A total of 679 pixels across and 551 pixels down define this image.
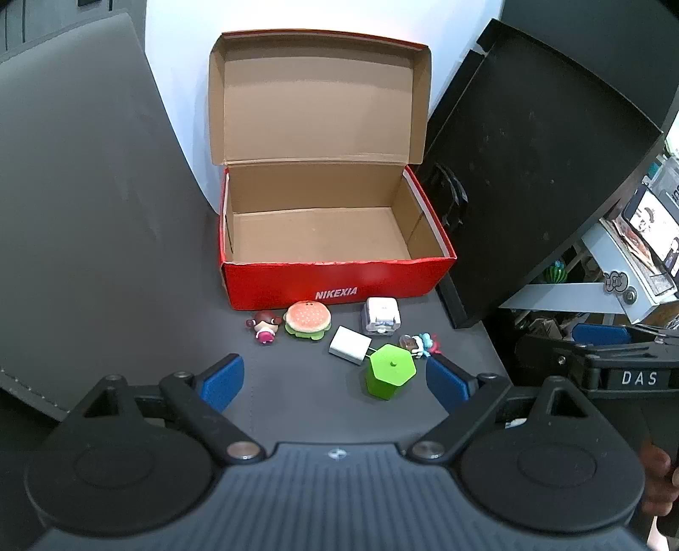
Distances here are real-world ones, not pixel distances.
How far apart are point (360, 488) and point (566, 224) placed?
0.43m

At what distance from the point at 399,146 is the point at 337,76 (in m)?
0.17

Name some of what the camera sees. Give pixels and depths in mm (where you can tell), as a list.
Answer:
- burger toy (307, 320): 415 mm
- green hexagonal container (390, 370)
- open red shoe box (339, 281)
- white flat block (350, 344)
- white cube-like case (380, 315): 430 mm
- small colourful charm (420, 344)

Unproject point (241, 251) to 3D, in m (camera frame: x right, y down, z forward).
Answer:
(-0.158, -0.071, 0.488)

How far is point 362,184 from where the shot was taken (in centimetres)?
55.5

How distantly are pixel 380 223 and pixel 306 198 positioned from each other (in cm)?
14.6

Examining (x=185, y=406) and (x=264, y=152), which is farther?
(x=264, y=152)

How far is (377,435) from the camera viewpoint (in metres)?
0.36

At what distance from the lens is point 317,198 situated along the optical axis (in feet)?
1.85

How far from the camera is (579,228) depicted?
31.3cm

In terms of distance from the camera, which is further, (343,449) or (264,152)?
(264,152)

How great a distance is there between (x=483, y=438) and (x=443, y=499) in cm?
2.2

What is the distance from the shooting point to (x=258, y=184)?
50.9cm

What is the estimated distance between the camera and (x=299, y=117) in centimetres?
45.8

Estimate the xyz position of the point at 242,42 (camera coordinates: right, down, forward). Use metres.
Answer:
(-0.154, -0.396, 0.359)

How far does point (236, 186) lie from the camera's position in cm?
50.0

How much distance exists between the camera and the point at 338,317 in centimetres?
45.2

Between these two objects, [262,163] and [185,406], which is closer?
[185,406]
